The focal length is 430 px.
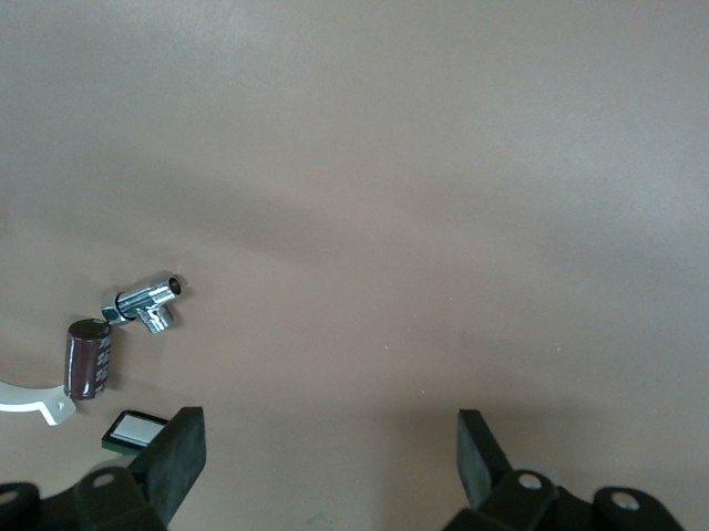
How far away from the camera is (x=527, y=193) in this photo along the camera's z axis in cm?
29.6

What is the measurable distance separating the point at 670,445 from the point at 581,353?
0.125 metres

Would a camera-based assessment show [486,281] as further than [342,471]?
No

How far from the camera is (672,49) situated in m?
0.262

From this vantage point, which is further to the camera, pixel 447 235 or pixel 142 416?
pixel 142 416

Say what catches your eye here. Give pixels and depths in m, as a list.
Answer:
- small metal fitting [150,304]: 0.323 m
- dark cylinder [89,357]: 0.337 m

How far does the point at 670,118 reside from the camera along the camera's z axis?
275mm

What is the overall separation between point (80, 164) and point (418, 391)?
1.018 feet

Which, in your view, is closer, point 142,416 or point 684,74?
point 684,74

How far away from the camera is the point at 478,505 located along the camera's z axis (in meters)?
0.089

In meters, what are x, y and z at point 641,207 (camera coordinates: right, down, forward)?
(0.197, -0.044, 0.295)

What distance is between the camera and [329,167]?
11.74 inches

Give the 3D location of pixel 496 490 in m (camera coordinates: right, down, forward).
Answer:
(0.034, 0.054, 0.105)

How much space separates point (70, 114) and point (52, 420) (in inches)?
9.88

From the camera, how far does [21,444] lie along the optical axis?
1.320 ft

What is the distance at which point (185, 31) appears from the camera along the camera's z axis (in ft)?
0.897

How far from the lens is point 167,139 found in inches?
11.71

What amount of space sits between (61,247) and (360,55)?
26.7 cm
